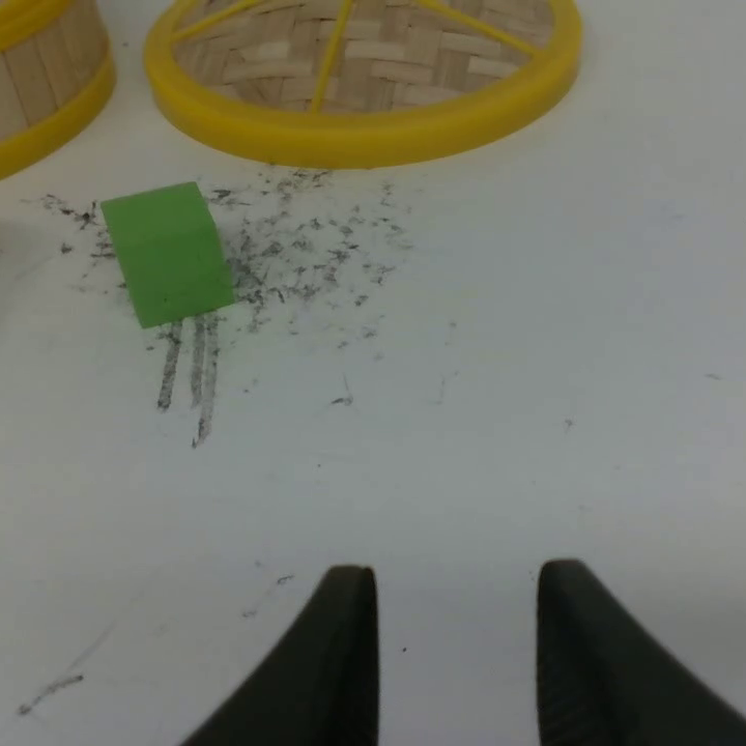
The distance between the lens and the green cube is 32.6cm.
The span of the green cube from edge to edge is 3.5cm.
